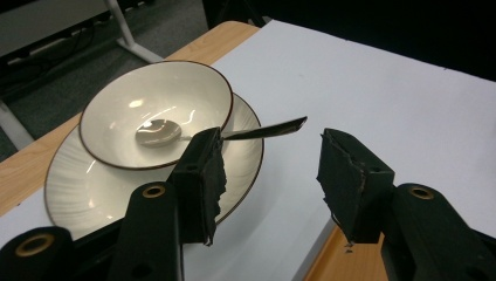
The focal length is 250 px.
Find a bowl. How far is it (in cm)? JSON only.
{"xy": [178, 91], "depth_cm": 22.8}
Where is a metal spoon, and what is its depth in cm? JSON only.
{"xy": [159, 132], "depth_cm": 22.3}
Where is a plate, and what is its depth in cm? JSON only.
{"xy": [90, 186], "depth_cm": 21.3}
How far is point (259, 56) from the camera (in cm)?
34.5
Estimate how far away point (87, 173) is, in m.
0.219
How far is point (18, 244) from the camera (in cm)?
5.5
